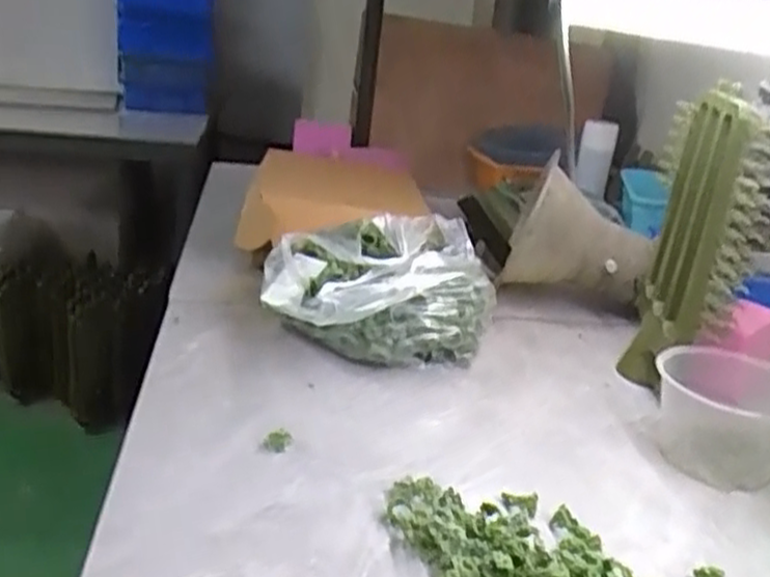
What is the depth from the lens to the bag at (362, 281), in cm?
90.6
